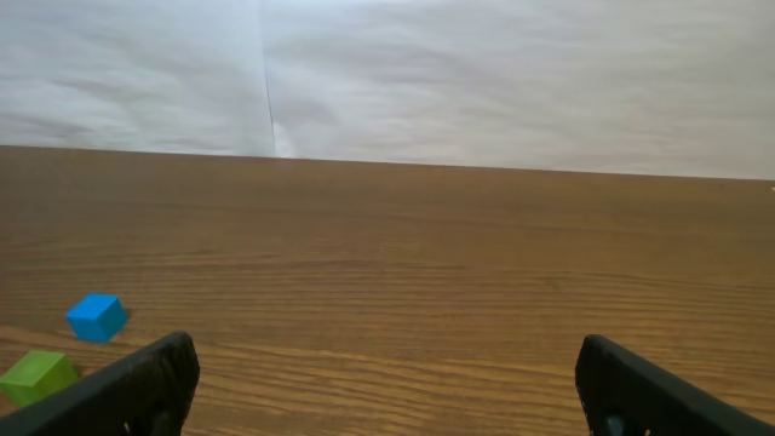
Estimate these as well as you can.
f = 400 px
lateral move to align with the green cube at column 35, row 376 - 23.2cm left
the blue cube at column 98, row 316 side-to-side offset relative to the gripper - 22.7cm left
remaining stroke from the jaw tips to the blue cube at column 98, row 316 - 15.8cm
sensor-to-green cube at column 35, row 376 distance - 25.9cm
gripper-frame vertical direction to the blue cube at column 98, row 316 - down
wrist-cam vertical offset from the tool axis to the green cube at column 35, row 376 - 13.7cm down
